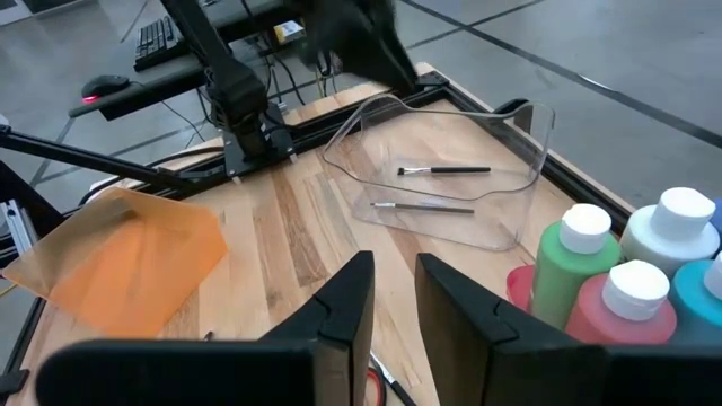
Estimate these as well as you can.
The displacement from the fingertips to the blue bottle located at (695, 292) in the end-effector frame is nineteen centimetres right, seven centimetres down and nine centimetres forward.
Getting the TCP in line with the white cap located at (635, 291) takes fourteen centimetres right and six centimetres down.
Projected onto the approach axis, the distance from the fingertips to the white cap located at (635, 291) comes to seven centimetres.
